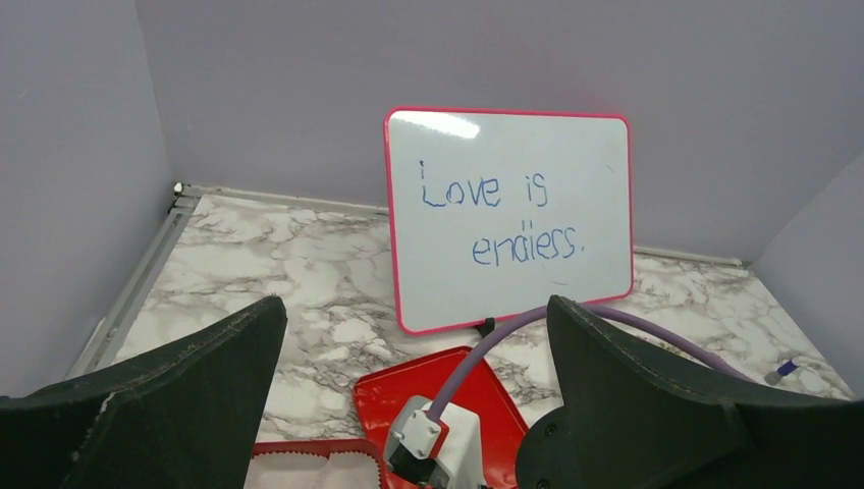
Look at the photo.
Question: What's the straight-line gap from fingertip to the red lid?
Answer: 41.7 cm

Question: Give a pixel on any box, and its distance along the optical axis in centimeters.
Answer: (305, 445), 44.5 cm

